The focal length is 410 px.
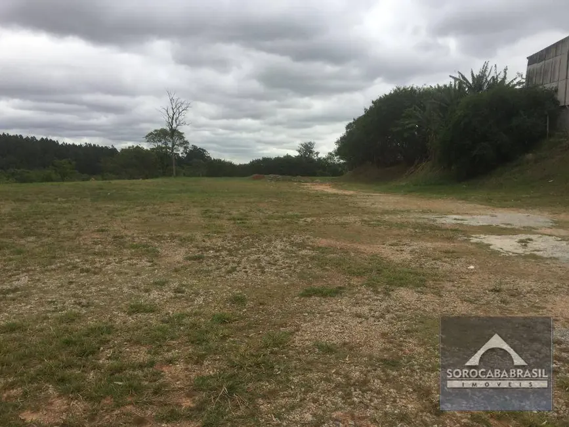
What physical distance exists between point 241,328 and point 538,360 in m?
2.47

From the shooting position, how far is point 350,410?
262cm

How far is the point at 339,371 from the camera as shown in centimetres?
308

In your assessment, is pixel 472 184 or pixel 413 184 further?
pixel 413 184

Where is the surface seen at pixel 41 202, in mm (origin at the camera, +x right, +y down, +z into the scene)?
(-9311, -414, 15680)

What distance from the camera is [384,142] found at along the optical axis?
1553 inches

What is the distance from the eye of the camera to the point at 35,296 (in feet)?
15.6

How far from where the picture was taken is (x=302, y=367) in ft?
10.3

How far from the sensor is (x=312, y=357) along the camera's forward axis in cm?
329

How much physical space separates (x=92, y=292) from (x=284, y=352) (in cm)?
277

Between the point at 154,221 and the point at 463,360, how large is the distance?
939 centimetres

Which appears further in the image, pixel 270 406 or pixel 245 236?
pixel 245 236

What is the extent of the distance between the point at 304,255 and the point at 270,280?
1.61 meters

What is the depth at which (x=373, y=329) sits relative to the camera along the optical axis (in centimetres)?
386

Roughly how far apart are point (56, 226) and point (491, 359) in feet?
32.2

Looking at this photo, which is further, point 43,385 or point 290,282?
point 290,282

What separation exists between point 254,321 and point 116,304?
1.61 m

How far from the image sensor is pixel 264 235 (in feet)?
29.6

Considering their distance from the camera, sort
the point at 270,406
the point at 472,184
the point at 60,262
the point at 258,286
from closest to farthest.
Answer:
the point at 270,406
the point at 258,286
the point at 60,262
the point at 472,184

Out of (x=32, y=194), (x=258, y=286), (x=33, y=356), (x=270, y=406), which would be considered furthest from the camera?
(x=32, y=194)

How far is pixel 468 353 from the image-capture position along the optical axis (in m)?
3.29

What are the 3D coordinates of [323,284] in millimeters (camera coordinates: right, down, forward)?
(506, 923, 5363)

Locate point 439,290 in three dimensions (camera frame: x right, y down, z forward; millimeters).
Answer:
(1905, 948, 5043)
